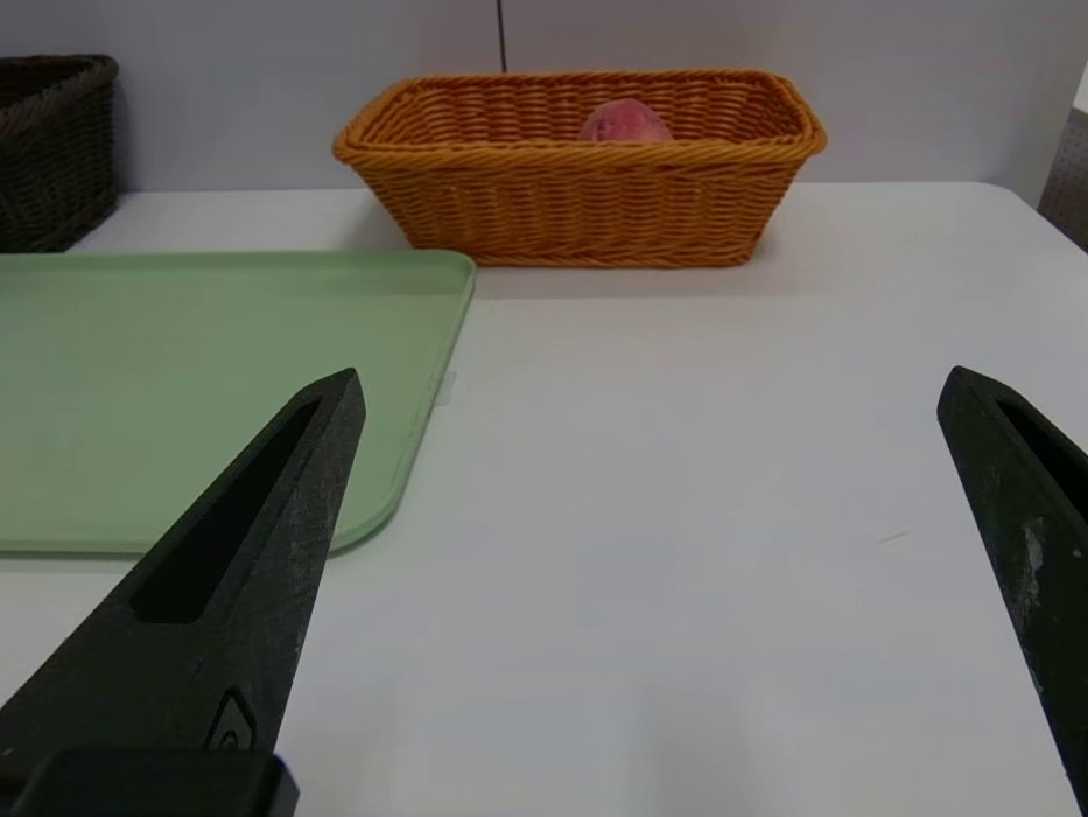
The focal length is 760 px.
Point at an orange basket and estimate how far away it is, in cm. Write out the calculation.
Pixel: (577, 197)
Endpoints: (340, 162), (797, 171)
Size in pixels = √((797 − 340)² + (171 − 162)²) = 457 px
True size ≈ 26.0 cm
Depth = focal length × true size ÷ size in pixels = 760 × 26.0 ÷ 457 = 43.2 cm
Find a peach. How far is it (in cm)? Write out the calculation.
Pixel: (624, 121)
Endpoints: (587, 120), (661, 120)
Size in pixels = 661 − 587 = 74 px
True size ≈ 5.0 cm
Depth = focal length × true size ÷ size in pixels = 760 × 5.0 ÷ 74 = 51.4 cm
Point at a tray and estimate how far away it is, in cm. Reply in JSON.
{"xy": [63, 385], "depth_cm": 39.5}
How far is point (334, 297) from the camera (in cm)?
46.7
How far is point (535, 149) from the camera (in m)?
0.419
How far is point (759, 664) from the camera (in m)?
0.251
